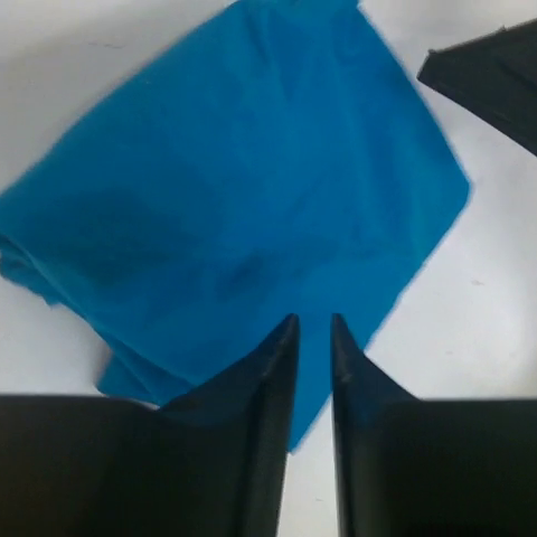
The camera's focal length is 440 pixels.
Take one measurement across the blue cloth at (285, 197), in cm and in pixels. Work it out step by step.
Physical size ≈ 20.4 cm
Endpoints: (110, 347), (413, 88)
Size in the image = √((413 - 110)² + (347 - 88)²) = 399 px
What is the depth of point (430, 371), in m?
0.396
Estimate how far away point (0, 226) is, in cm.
14.9
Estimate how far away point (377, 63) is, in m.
0.235
